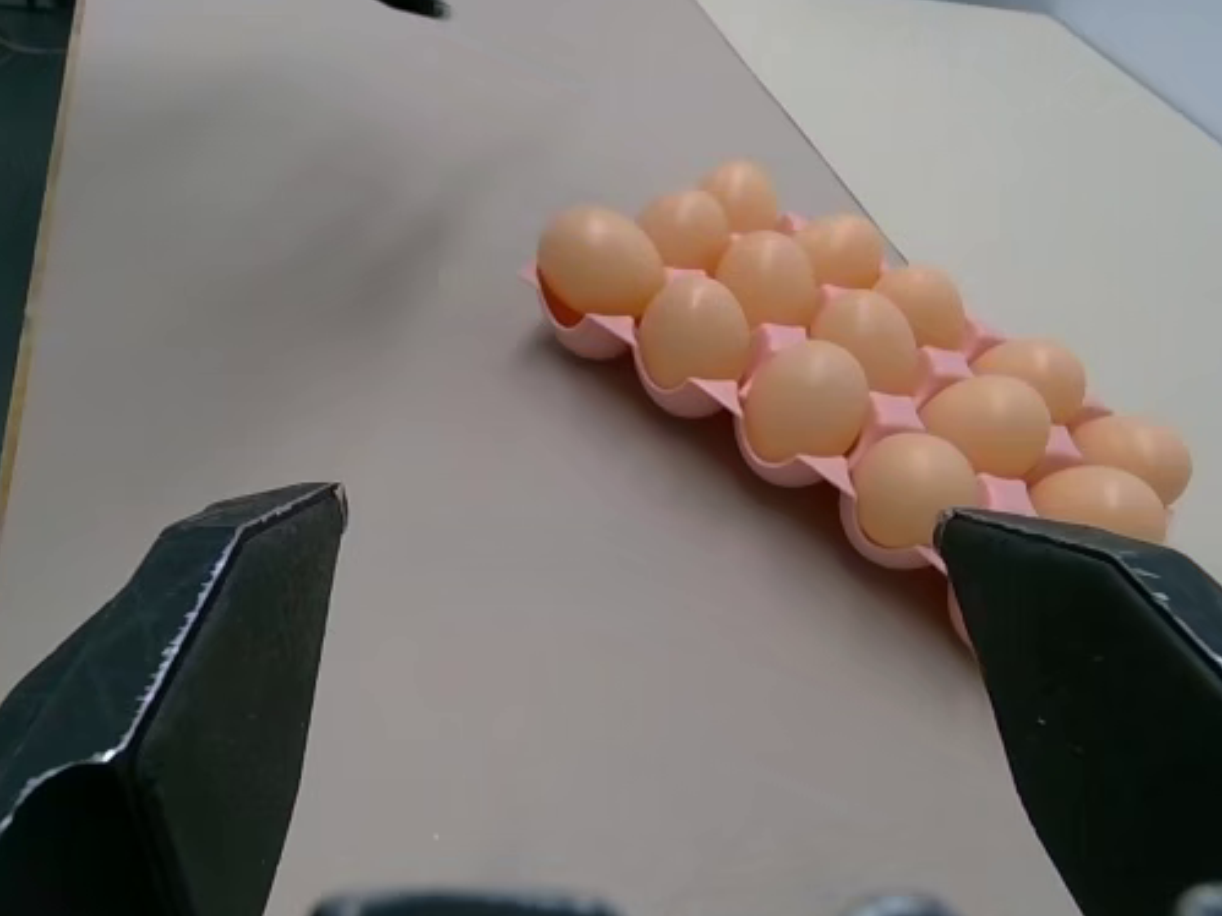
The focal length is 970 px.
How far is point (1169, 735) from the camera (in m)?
0.067
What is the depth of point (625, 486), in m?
0.333
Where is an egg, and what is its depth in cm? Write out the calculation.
Pixel: (804, 405)
Edges: (744, 407), (868, 392)
Size in pixels = √((868 − 744)² + (407 − 392)²) = 125 px
Real size ≈ 3.9 cm
Distance from the camera = focal length × real size ÷ size in pixels = 970 × 3.9 ÷ 125 = 30.3 cm
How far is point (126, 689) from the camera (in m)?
0.060
